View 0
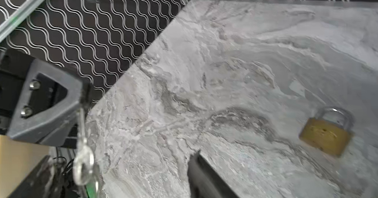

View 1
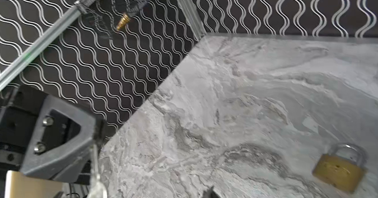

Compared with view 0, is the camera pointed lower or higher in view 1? higher
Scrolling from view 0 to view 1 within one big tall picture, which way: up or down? up
